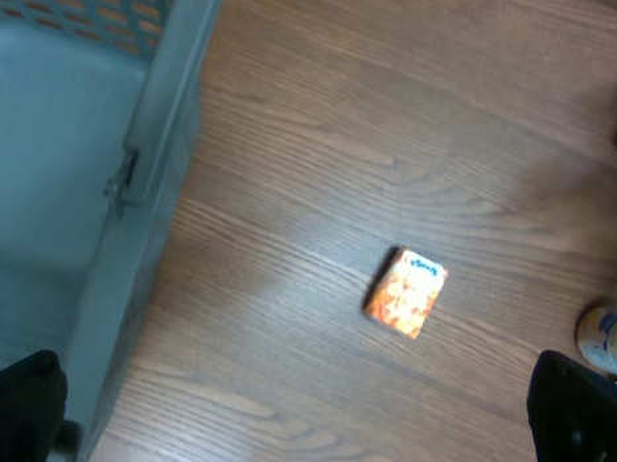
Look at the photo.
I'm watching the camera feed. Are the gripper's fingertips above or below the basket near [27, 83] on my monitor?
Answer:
below
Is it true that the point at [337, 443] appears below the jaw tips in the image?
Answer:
yes
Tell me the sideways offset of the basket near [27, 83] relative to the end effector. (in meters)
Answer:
left 0.239
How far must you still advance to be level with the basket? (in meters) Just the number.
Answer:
0.354
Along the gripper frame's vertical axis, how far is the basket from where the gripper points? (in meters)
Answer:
up 0.015
